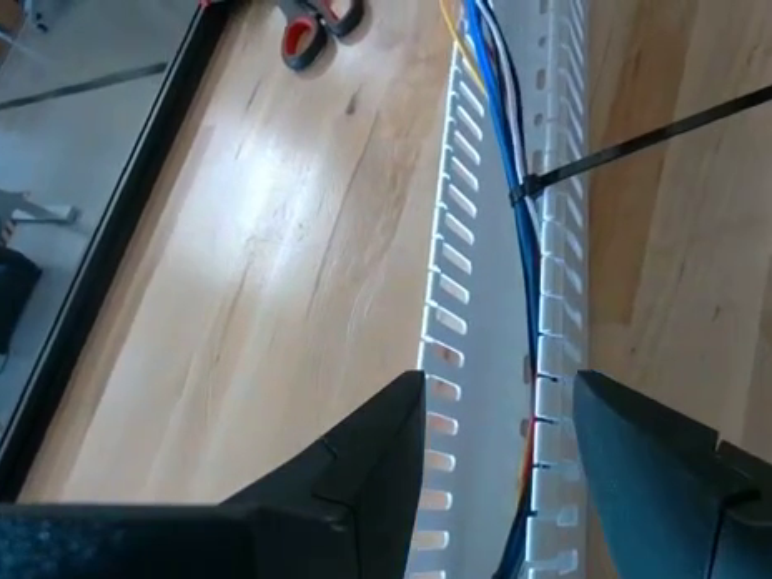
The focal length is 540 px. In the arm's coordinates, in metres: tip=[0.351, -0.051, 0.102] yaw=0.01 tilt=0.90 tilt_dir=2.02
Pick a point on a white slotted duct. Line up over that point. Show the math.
White slotted duct: pixel (471, 355)
Going straight down, the gripper lands at: (622, 469)
Offset right in the image ~ -0.050 m
Offset up in the image ~ 0.045 m
Image right, in the arm's axes = (cos(yaw), sin(yaw)) = (cos(0.01), sin(0.01)) = (1.000, 0.010)
Image up, in the arm's axes = (-sin(yaw), cos(yaw)) = (-0.010, 1.000)
Move = offset right * image right + offset up * image up = -0.050 * (1.000, 0.010) + 0.045 * (-0.010, 1.000) = (-0.050, 0.044) m
Goal = tip + move = (0.351, -0.051) + (-0.050, 0.044) = (0.301, -0.007) m
Distance to move = sqrt((-0.050)**2 + 0.044**2) = 0.067 m
Lined up before the move (within 0.02 m)? 0.067 >= 0.02, so no
